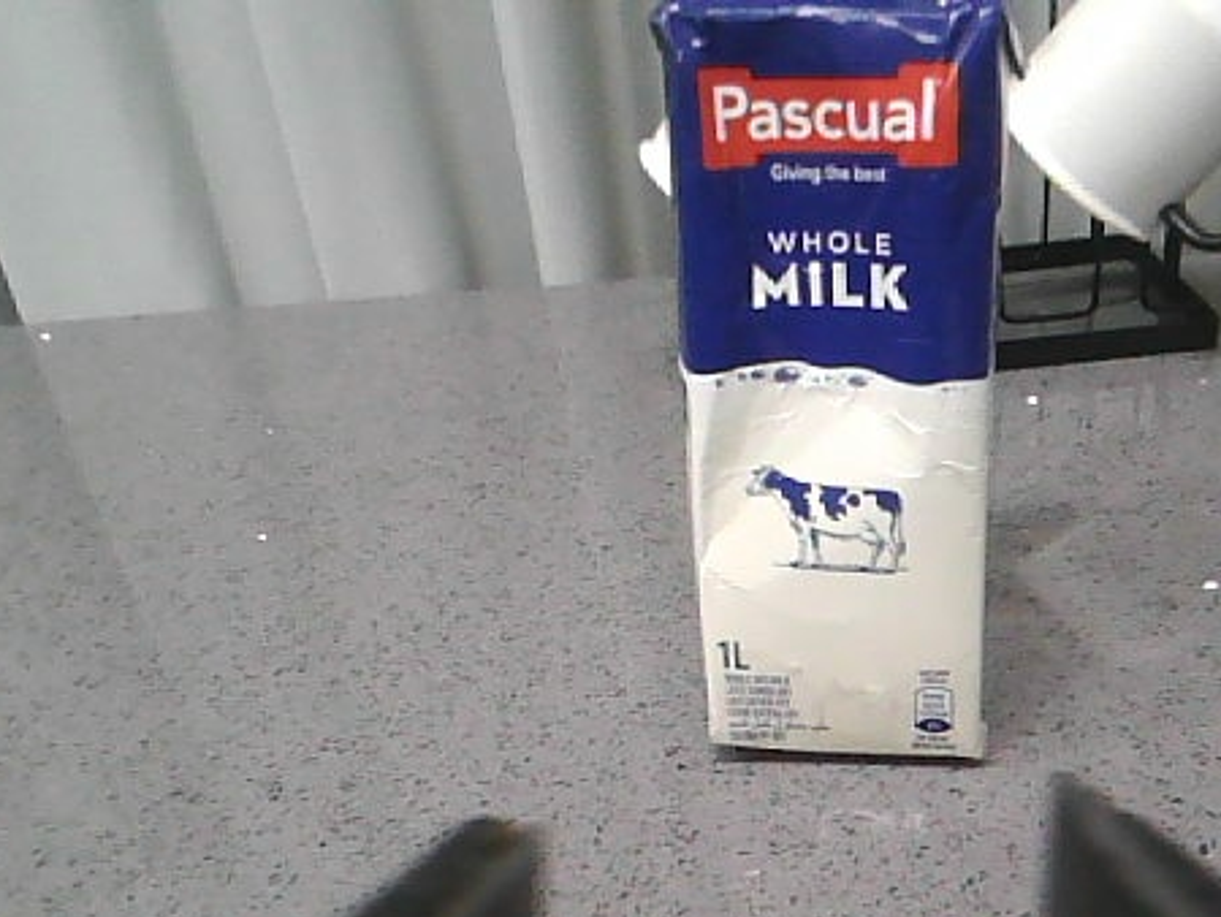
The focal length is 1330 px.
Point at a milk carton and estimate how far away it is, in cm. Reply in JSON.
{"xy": [834, 128], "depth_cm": 28.1}
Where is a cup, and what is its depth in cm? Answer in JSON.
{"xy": [1135, 96], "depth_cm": 50.5}
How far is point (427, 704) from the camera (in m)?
0.41
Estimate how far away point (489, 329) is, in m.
0.68
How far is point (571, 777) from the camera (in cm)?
36.9
